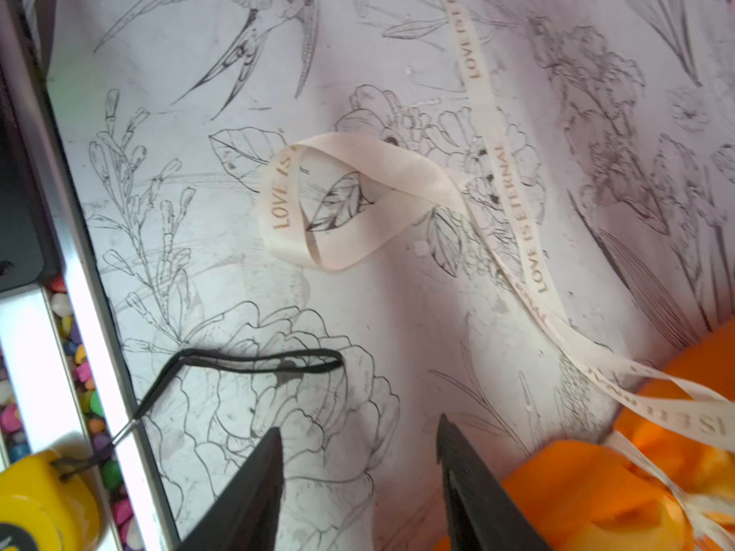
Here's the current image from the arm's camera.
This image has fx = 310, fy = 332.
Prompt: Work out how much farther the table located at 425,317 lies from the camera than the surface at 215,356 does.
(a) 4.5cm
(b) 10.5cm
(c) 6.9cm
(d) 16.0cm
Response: a

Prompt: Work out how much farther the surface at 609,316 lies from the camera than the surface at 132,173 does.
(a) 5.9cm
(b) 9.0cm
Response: b

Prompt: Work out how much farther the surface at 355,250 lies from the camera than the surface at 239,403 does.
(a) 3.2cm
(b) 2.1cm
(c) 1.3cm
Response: a

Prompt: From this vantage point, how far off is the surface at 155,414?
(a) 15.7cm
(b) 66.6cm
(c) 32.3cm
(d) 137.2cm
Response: a

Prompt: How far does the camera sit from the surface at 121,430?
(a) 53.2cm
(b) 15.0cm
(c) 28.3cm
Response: b

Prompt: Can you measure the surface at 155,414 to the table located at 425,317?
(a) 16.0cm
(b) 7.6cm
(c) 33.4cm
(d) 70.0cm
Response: a

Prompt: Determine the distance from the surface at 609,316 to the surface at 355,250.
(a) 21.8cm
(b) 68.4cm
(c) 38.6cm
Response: a

